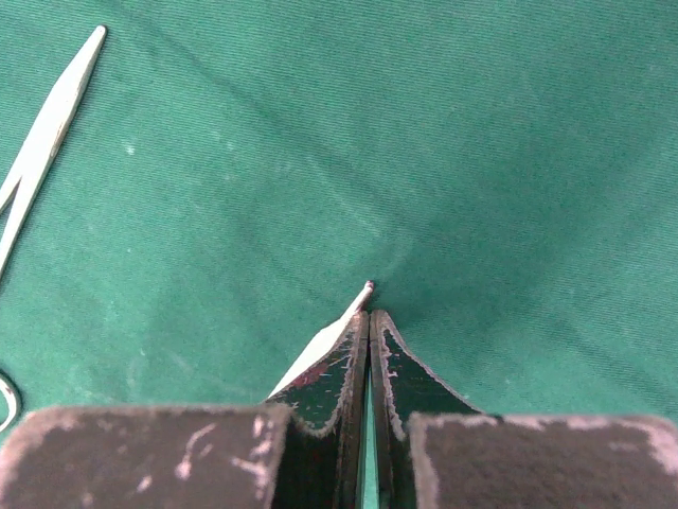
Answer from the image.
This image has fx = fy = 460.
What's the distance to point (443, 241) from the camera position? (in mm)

The camera is 139 mm from point (443, 241).

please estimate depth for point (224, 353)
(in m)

Its depth is about 0.164 m.

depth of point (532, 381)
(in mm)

Around 147 mm.

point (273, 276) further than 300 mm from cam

no

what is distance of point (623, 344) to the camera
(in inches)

Point (623, 344) sits about 5.4 in away.

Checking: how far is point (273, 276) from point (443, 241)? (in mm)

I'd say 56 mm.

